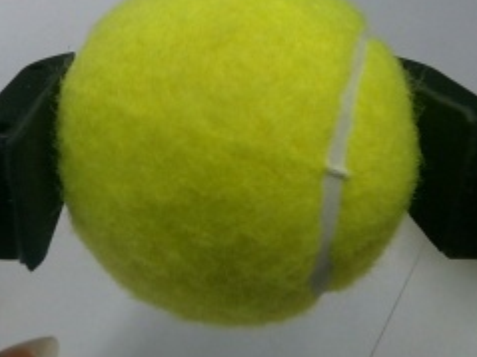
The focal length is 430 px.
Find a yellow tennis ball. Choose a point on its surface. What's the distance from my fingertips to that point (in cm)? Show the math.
Where the fingertips would meet: pixel (214, 103), depth ≈ 10.8 cm
Yellow tennis ball: pixel (236, 142), depth ≈ 4.8 cm
Forward = object depth − fingertip depth = 4.8 − 10.8 = -6.0 cm
Right of the fingertips ≈ 0.0 cm
Down from the fingertips ≈ 0.7 cm
Distance = √(forward² + right² + down²) = √((-6.0)² + 0.0² + 0.7²) = 6.0 cm
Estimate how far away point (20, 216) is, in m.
0.08
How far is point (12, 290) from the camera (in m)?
0.19
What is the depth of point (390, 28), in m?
0.31
